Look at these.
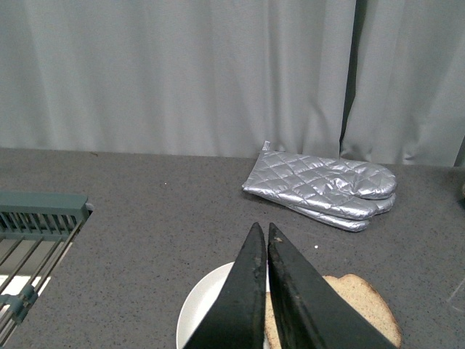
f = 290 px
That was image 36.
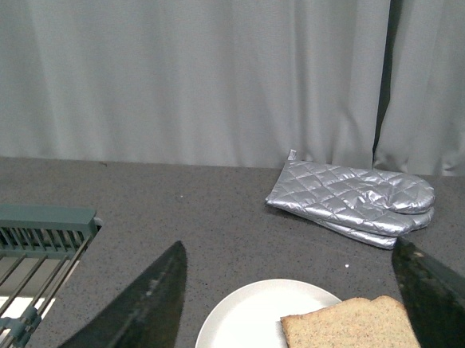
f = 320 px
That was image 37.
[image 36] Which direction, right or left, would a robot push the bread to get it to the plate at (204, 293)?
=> left
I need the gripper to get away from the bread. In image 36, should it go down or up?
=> up
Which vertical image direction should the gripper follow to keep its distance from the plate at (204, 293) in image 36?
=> up
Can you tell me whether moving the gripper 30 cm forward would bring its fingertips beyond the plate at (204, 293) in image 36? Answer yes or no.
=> yes
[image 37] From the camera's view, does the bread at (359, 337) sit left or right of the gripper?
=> right
